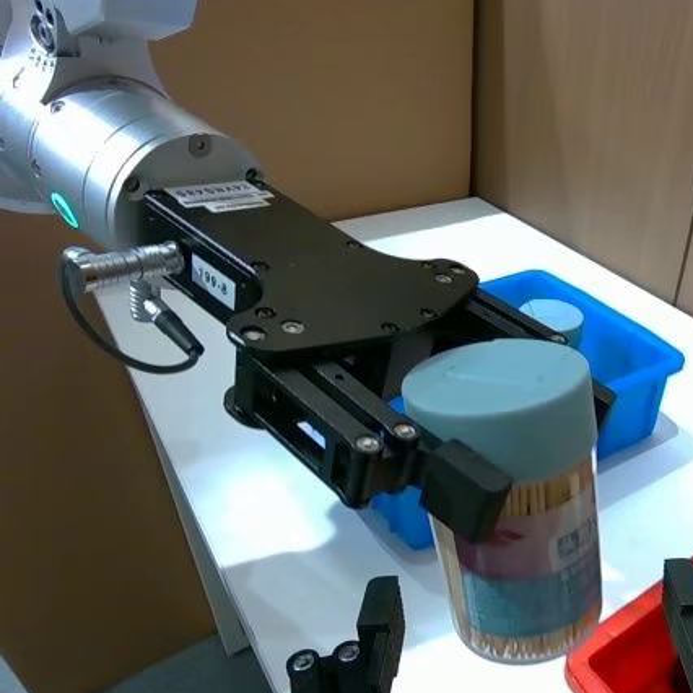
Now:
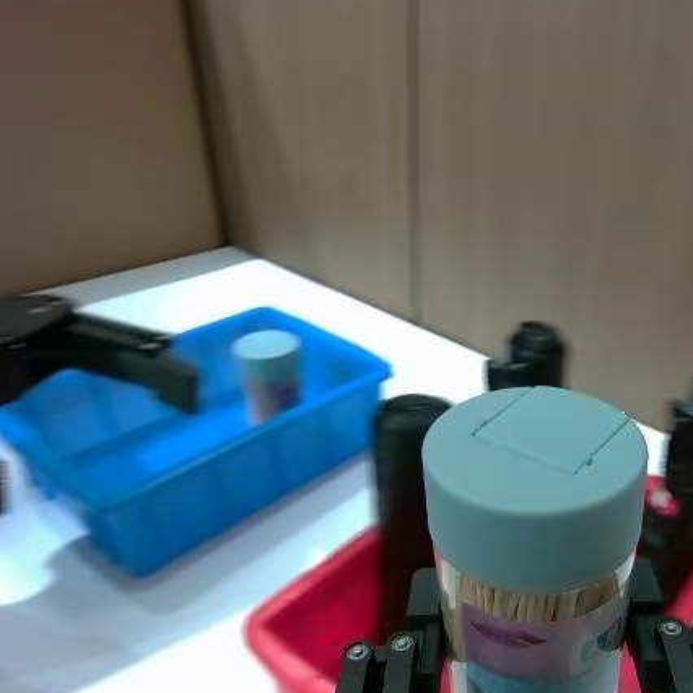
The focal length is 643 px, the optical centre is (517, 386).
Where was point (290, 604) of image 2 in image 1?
[611, 640]
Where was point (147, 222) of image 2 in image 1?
[410, 167]
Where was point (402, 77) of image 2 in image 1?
out of view
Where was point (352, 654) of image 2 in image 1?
on the gripper
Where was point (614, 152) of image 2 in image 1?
out of view
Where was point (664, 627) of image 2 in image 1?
on the gripper
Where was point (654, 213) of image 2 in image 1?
out of view
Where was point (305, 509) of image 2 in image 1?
hidden
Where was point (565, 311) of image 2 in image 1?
out of view
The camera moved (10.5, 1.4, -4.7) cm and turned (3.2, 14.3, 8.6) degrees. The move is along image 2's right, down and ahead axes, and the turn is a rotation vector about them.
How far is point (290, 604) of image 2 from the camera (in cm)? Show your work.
Match in image 1: (611, 640)
Lens distortion: small
With the camera's turn undone = (611, 640) rotated by (-3.2, -14.3, -8.6) degrees = (491, 674)
Disparity in x = 491 - 290 = 201 px
Pixels from centre = 491 - 517 = -26 px
Depth = (focal length * move right - pixels from centre * move ahead) / disparity = (643 * 10.5 - (-26) * (-4.7)) / 201 = (6751.5 - 122.2) / 201 = 6629.3 / 201 = 33.0 cm
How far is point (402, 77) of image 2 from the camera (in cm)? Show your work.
Match in image 1: out of view, so can't triangulate
Depth: about 64.6 cm
